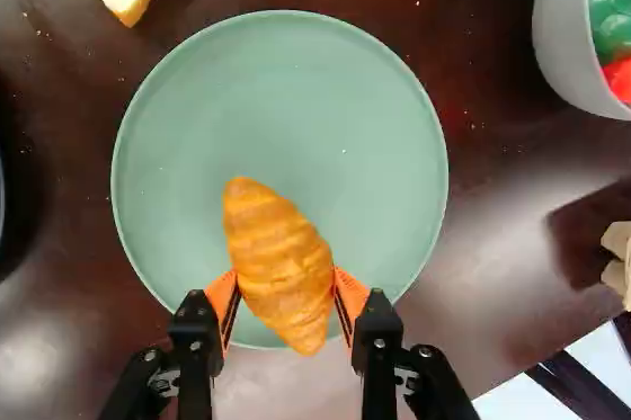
Can the hand, opened 3 centimeters, get around the croissant @ (x=277, y=260)?
A. Yes B. No
B. No
Please estimate how far the green plate @ (x=365, y=125) lies from the croissant @ (x=277, y=260).
A. 9 centimeters B. 13 centimeters C. 18 centimeters D. 25 centimeters
B. 13 centimeters
Quick one: depth of the croissant @ (x=277, y=260)?
A. 35 centimeters B. 23 centimeters C. 51 centimeters D. 16 centimeters
D. 16 centimeters
